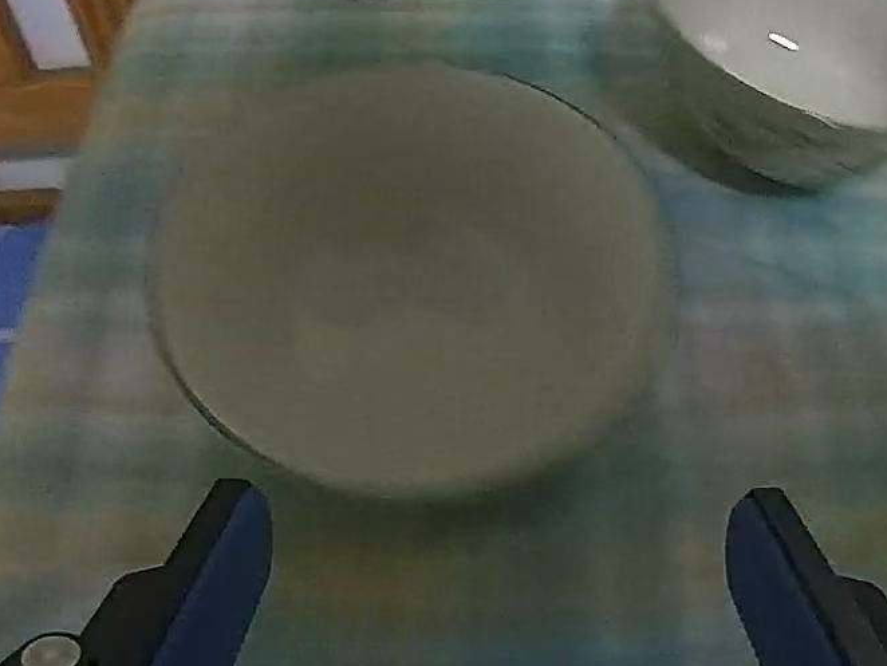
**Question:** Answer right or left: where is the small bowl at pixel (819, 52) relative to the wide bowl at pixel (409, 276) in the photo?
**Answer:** Right

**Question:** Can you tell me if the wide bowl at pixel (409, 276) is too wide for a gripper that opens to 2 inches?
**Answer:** Yes

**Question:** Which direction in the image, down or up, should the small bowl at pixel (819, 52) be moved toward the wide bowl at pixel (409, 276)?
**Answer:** Down

